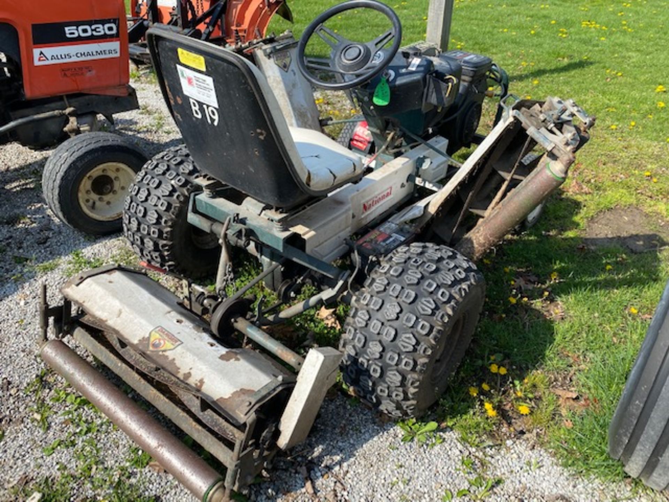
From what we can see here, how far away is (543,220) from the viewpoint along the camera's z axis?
4.54 metres

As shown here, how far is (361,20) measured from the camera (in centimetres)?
998

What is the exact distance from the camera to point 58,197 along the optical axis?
12.6 ft

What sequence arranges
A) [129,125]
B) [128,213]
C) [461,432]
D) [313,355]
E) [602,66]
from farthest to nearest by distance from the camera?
[602,66], [129,125], [128,213], [461,432], [313,355]

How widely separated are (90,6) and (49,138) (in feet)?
3.24

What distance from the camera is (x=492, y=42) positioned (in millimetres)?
8945

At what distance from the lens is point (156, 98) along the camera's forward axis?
21.8 feet

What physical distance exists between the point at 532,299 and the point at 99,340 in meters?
2.43

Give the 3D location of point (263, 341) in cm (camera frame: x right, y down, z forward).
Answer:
(-30, 38, 261)

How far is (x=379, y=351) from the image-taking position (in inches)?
101

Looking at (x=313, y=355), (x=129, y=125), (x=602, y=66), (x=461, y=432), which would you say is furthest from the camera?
(x=602, y=66)

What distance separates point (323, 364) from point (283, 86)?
5.55 feet

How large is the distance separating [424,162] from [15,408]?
2.43 metres

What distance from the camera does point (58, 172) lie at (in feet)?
12.6

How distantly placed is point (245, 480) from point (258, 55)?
2.13 metres

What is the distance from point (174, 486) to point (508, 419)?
152 centimetres

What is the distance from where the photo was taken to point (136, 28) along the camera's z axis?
6.80 m

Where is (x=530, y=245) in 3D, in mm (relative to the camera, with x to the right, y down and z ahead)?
(1328, -37, 4199)

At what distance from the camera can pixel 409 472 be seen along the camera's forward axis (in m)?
2.61

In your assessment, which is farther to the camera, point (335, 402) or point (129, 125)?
point (129, 125)

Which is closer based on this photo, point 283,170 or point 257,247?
point 283,170

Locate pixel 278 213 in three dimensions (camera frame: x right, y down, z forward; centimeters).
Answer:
(-25, -17, 279)

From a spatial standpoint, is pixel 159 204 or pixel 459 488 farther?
pixel 159 204
